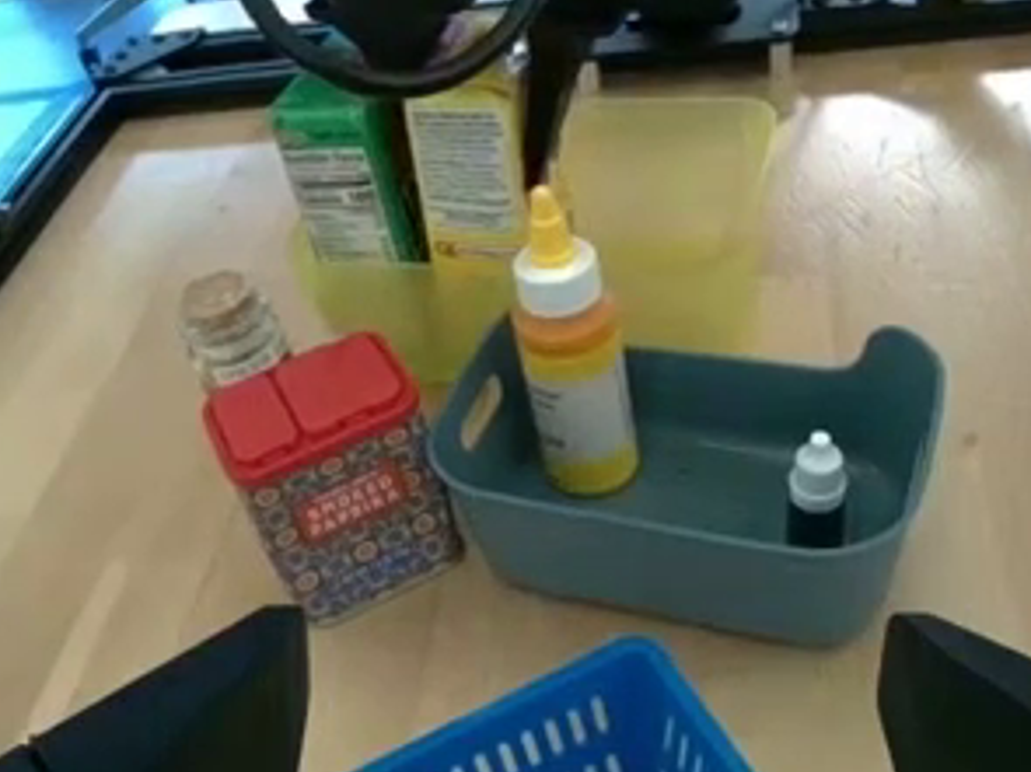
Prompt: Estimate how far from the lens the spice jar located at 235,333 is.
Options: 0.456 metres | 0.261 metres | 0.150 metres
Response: 0.456 metres

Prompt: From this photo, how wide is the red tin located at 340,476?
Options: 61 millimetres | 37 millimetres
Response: 61 millimetres

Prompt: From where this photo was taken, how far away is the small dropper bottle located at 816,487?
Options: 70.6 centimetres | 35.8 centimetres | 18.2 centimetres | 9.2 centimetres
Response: 35.8 centimetres

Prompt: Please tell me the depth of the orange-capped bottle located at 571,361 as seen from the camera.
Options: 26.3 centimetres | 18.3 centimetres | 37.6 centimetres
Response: 37.6 centimetres

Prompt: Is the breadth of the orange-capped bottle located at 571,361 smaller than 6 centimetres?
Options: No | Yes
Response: Yes

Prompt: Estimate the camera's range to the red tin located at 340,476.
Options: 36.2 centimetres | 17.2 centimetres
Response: 36.2 centimetres

